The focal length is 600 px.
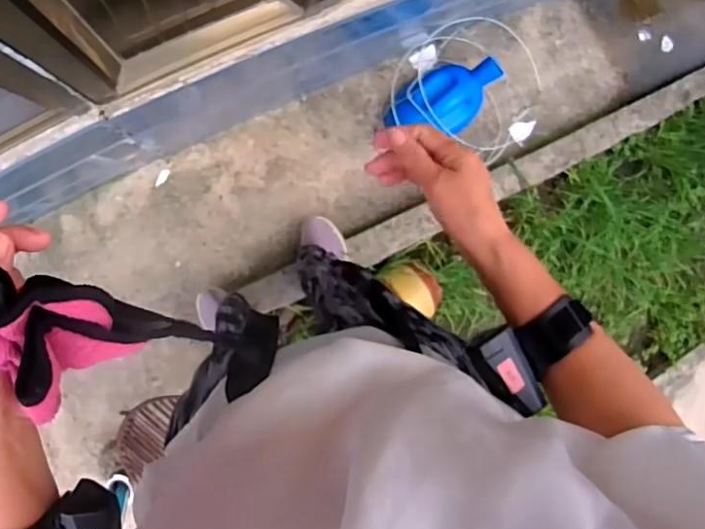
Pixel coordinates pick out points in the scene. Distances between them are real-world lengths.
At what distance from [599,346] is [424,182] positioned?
0.586 feet

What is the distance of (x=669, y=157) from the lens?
5.037 feet

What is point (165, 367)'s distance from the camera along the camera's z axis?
137.4 cm

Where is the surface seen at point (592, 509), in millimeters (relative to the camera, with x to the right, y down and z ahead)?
(112, 108, 238)

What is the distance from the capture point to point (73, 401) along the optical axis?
1.36 metres

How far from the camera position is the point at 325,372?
0.38 meters

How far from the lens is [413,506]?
0.766ft

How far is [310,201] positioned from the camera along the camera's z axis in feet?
4.58

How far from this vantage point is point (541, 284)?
1.386 feet

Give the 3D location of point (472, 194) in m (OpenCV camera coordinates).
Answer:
(0.089, -0.050, 0.432)

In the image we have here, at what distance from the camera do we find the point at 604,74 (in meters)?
1.49

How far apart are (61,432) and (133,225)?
564mm

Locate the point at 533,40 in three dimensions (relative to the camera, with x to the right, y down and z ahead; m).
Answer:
(0.489, -0.566, 1.435)

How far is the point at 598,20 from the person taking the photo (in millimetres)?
1481
